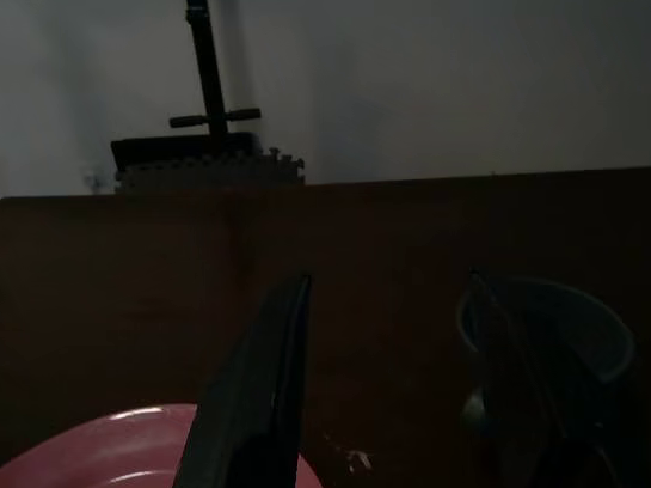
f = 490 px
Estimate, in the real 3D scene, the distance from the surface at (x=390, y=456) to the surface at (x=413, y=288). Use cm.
15.9
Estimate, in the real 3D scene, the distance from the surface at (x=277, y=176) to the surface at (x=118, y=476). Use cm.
101.4
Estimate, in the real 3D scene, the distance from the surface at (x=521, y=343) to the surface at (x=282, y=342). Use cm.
4.0
